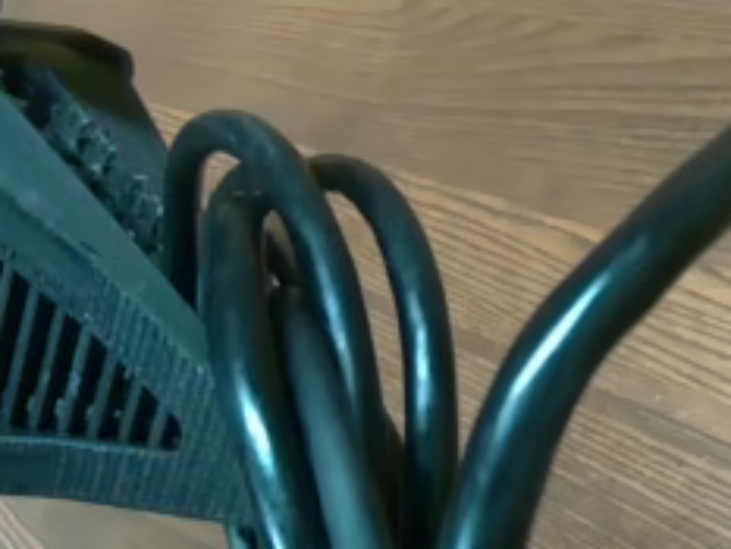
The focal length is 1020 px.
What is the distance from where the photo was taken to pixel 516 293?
506 millimetres

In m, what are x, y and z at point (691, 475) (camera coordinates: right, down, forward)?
(0.134, 0.082, 0.410)

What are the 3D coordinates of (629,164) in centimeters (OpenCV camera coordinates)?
(13.4, -5.5, 50.9)

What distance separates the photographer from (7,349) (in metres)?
0.148

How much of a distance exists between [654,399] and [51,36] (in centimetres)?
31.8

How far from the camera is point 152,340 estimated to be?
0.137 m

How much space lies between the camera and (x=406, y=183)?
1.926ft

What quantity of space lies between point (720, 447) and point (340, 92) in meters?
0.355

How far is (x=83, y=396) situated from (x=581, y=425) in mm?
337

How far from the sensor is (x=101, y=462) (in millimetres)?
143

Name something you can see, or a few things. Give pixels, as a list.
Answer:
- cables (356, 406)

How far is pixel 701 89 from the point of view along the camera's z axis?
1.673ft

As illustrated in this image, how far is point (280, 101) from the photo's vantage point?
693 millimetres

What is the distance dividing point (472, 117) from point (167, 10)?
36.0 cm

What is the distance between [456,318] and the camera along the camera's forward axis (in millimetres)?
517
